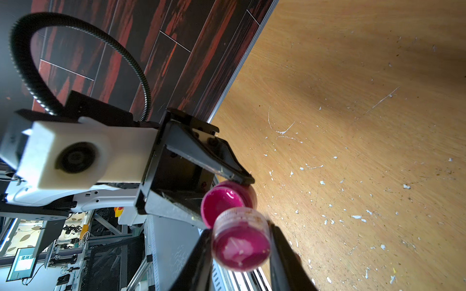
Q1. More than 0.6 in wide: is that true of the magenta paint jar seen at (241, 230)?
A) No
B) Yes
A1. B

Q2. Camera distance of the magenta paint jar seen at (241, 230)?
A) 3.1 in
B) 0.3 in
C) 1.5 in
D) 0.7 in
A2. A

